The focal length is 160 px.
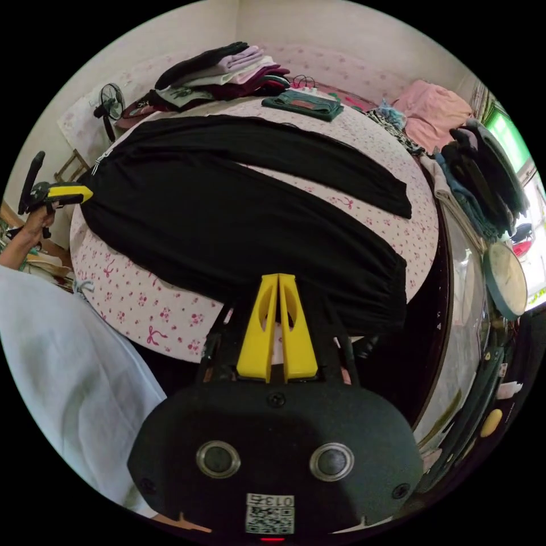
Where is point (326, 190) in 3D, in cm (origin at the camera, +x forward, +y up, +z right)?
(24.9, 15.1, 9.3)

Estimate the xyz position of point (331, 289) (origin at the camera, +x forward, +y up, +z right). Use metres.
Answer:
(0.193, -0.016, 0.074)

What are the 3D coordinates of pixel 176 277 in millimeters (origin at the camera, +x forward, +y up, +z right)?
(184, -2, -127)

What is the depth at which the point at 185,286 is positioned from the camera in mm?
184

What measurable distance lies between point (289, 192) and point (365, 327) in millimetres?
228

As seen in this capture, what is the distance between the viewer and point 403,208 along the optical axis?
0.252m

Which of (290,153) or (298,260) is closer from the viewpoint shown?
(298,260)

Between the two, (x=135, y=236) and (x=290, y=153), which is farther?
(x=290, y=153)

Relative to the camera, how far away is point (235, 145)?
26.3 cm

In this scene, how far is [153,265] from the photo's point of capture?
0.186m

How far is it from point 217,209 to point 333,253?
17.8 cm

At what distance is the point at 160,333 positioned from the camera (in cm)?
16.6

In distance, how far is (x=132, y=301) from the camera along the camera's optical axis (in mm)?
172

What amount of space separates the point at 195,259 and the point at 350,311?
21.1 cm

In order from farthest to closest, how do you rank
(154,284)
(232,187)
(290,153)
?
(290,153), (232,187), (154,284)

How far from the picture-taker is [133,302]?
171 mm

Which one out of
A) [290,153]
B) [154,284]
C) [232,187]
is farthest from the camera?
[290,153]

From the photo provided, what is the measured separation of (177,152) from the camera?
24.4cm

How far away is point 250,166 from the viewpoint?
254mm

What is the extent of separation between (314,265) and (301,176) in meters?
0.178

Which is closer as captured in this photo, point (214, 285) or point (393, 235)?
point (214, 285)

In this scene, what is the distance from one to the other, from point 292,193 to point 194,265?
0.182 m

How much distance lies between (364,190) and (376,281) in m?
0.190
